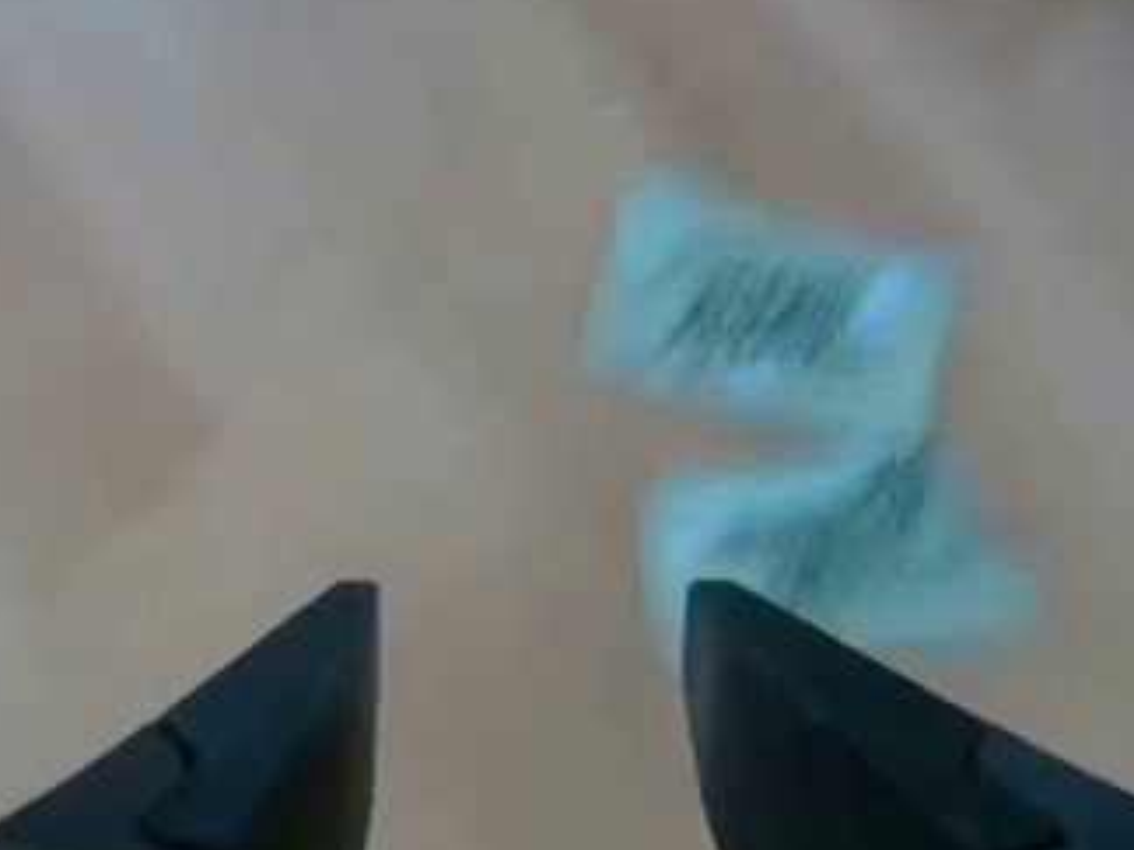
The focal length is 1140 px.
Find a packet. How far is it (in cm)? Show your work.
Location: (775, 320)
Edges: (607, 263), (937, 369)
Span in pixels = √((937 - 607)² + (369 - 263)²) = 347 px
Real span ≈ 5.8 cm
Distance from the camera = focal length × real span / span in pixels = 1140 × 5.8 / 347 = 19.1 cm
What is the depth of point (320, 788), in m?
0.072
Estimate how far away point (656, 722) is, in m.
0.184
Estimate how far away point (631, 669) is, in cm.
18.6
